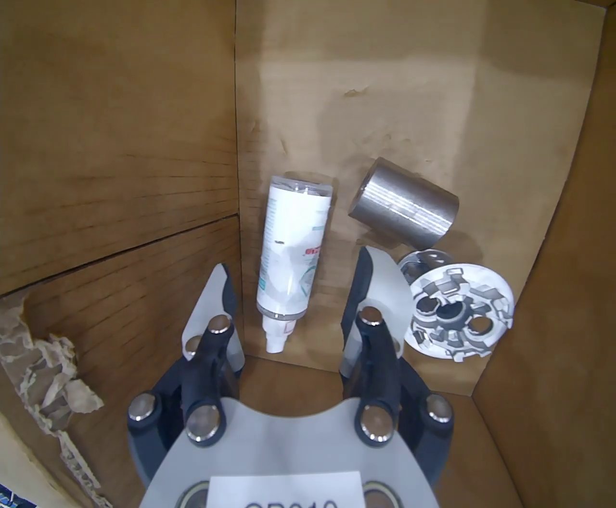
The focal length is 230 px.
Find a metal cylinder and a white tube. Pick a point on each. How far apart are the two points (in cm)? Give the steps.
Metal cylinder: at (394, 201), depth ≈ 11.9 cm
White tube: at (298, 207), depth ≈ 13.7 cm
Offset across the image ≈ 5.0 cm
Depth offset = 13.7 - 11.9 = 1.8 cm
Distance = √(offset across the image² + depth offset²) = √(5.0² + 1.8²) = 5.3 cm
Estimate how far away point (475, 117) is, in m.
0.13
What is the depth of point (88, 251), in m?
0.08
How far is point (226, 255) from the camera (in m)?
0.18
